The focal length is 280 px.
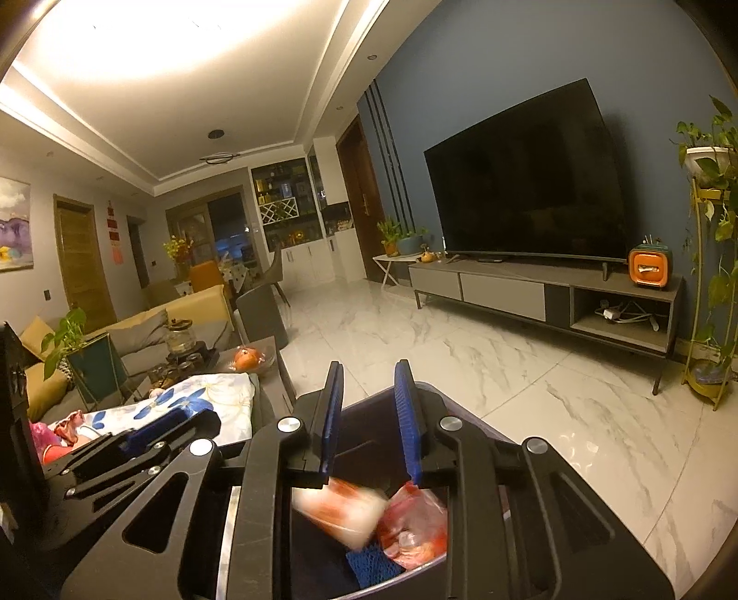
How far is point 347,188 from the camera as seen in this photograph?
13.860 ft

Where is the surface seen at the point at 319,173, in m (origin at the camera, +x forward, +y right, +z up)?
(4.165, -0.781, 2.076)

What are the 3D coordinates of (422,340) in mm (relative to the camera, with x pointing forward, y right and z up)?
(1781, 336, -229)

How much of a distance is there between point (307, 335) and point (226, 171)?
354.4 centimetres

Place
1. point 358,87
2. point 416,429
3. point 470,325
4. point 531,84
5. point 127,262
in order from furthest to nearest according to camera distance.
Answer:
point 127,262 > point 358,87 > point 470,325 > point 531,84 > point 416,429

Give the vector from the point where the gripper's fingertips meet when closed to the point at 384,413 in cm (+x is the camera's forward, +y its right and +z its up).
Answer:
(21.6, 1.9, -10.2)

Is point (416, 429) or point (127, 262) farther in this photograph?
point (127, 262)

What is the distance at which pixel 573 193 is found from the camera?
1024 millimetres

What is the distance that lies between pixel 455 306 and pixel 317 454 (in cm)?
224.6

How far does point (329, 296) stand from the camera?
12.481 feet

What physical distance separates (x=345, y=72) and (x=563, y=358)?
9.921 ft

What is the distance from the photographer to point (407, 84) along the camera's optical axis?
6.472 feet

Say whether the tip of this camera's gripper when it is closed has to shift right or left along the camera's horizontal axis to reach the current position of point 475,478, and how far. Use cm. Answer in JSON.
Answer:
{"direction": "right", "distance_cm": 2.2}

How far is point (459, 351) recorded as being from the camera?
1.51 m

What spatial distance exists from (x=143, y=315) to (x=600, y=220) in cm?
310.6

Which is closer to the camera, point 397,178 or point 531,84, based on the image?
point 531,84

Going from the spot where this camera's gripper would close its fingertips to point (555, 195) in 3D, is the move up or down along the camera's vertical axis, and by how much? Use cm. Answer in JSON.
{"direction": "up", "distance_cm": 57.4}

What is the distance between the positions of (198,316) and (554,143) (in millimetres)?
2510

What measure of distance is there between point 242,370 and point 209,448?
2.601 ft

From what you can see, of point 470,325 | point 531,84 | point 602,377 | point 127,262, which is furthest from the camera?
point 127,262

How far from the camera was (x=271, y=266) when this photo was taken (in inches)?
144.89

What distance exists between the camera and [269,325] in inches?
82.67

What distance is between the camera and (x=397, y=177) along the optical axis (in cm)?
275.1

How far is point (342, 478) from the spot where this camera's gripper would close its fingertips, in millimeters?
287

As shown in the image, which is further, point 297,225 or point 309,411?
point 297,225

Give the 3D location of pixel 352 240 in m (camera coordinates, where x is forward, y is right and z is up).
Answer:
(4.432, -0.259, 1.007)

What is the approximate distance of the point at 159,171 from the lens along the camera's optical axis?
3.22 m
